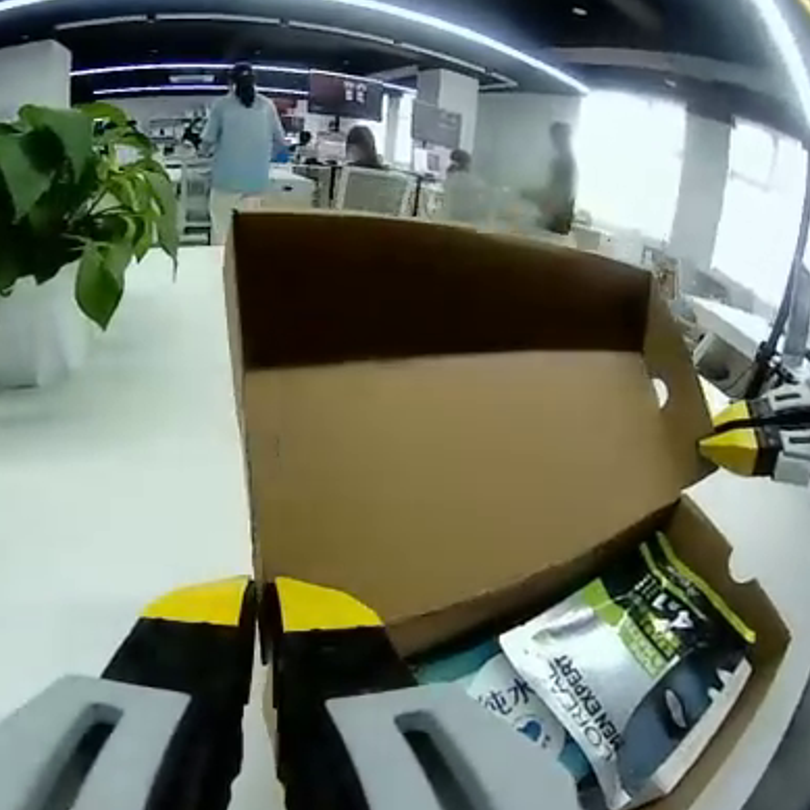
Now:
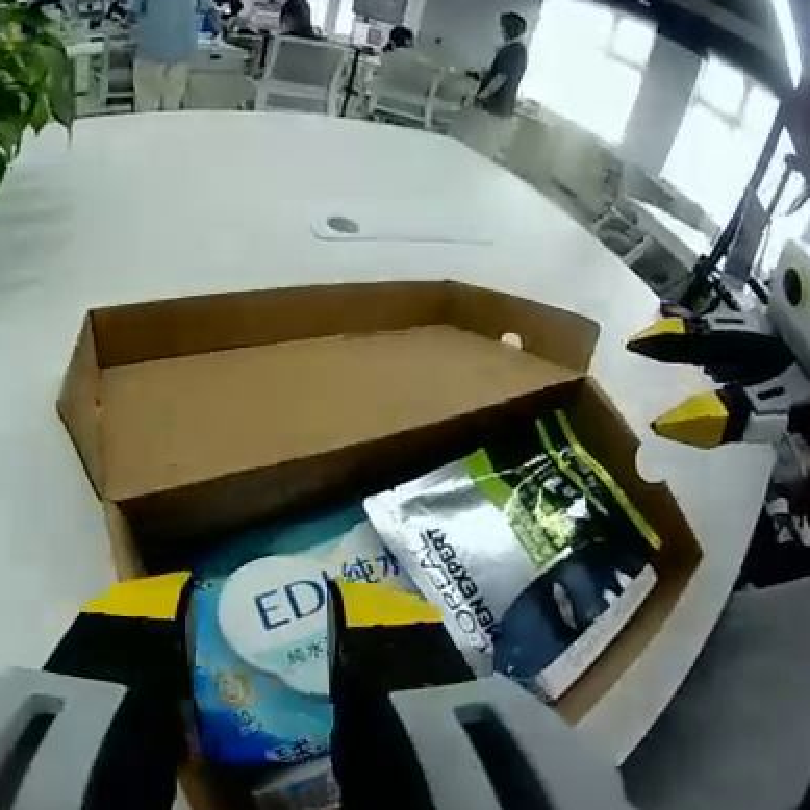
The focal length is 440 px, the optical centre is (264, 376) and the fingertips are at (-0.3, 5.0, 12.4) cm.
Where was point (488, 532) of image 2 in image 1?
[607, 652]
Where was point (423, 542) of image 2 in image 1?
[552, 670]
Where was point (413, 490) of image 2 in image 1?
[541, 623]
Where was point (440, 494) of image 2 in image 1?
[564, 625]
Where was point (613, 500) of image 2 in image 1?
[711, 606]
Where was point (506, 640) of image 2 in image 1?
[626, 747]
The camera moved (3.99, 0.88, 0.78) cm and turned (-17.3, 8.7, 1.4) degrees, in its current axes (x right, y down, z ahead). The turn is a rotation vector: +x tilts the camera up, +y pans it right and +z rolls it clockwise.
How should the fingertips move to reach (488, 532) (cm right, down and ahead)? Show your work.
Same point in image 1: (607, 652)
Lens distortion: too large to triangulate
Depth by eye: about 18.3 cm
Right of the camera: about 10.8 cm
Down from the camera: about 7.5 cm
Offset = (right, down, depth) - fingertips = (10.8, 7.5, 18.3) - (-0.3, 5.0, 12.4) = (11.1, 2.5, 5.9) cm
Would closing now pinch that exact spot? no
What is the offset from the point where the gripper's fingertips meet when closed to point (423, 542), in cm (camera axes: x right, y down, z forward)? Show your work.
Same point in image 1: (552, 670)
Lens distortion: too large to triangulate
Depth by eye: about 18.2 cm
Right of the camera: about 7.3 cm
Down from the camera: about 7.6 cm
Offset = (right, down, depth) - fingertips = (7.3, 7.6, 18.2) - (-0.3, 5.0, 12.4) = (7.6, 2.6, 5.8) cm
Would closing now pinch that exact spot? no
